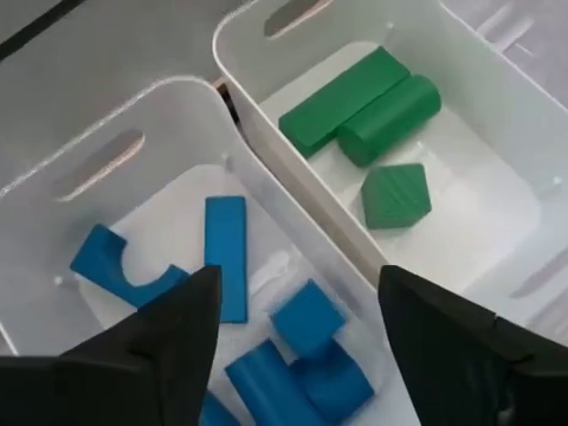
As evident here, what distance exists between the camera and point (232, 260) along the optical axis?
22.7cm

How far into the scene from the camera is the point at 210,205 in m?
0.237

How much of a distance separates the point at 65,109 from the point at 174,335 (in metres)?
0.309

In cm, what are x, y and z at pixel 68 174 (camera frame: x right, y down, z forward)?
(-10.9, -1.9, 18.5)

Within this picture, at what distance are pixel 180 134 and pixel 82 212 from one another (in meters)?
0.073

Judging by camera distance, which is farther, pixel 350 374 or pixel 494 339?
pixel 350 374

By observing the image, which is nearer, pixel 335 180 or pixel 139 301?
pixel 139 301

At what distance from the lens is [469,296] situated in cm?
23.3

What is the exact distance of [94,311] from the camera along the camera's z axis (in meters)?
0.229

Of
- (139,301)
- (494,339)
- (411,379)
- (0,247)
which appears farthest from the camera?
(139,301)

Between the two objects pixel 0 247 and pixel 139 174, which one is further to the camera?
pixel 139 174

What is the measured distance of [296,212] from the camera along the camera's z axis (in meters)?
0.202

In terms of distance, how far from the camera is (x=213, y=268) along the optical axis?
101 mm

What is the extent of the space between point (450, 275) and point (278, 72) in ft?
0.558

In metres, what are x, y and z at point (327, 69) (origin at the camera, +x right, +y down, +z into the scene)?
(0.031, -0.104, 0.281)

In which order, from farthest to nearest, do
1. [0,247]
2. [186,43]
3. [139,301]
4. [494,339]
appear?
[186,43] → [139,301] → [0,247] → [494,339]

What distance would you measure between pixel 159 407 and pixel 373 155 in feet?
0.678

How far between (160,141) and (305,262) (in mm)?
114

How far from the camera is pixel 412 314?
0.086m

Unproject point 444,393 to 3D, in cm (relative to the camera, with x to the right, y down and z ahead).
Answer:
(3.1, 3.5, 7.5)

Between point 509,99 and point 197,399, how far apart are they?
0.786ft

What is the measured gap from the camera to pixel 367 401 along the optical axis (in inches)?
7.82

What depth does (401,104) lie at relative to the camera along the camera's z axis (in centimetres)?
24.5
